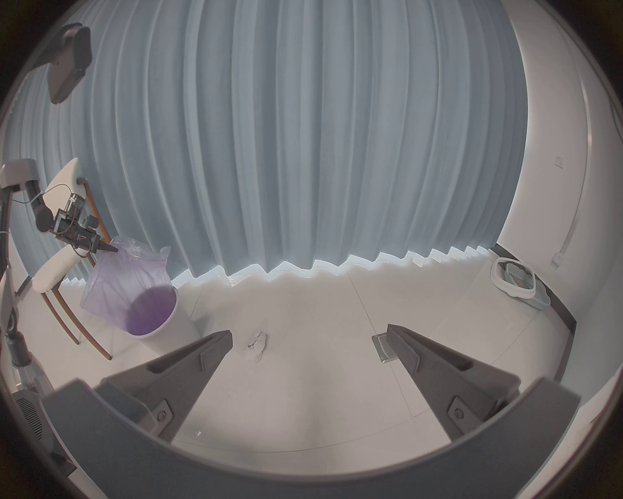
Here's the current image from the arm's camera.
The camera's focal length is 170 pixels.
need distance the surface at (398, 213) to the surface at (363, 284)
A: 41.9 cm
B: 28.0 cm

A: 41.9 cm

Tell me: the surface at (363, 284) or the surface at (234, 157), which is nearer the camera?
A: the surface at (363, 284)
B: the surface at (234, 157)

B: the surface at (234, 157)

Give me the range from the camera to the surface at (314, 308).
A: 517.3 cm
B: 268.4 cm
C: 139.2 cm
D: 72.2 cm

D: 72.2 cm

For this image, determine the depth of the surface at (311, 242).
A: 39.4 cm
B: 80.5 cm

B: 80.5 cm

The surface at (375, 105) or the surface at (346, 278): which one is farther away from the camera?
A: the surface at (375, 105)
B: the surface at (346, 278)

B: the surface at (346, 278)

Judge whether the surface at (398, 213) lies more than 130 cm away from the camera.
A: No
B: Yes

A: No

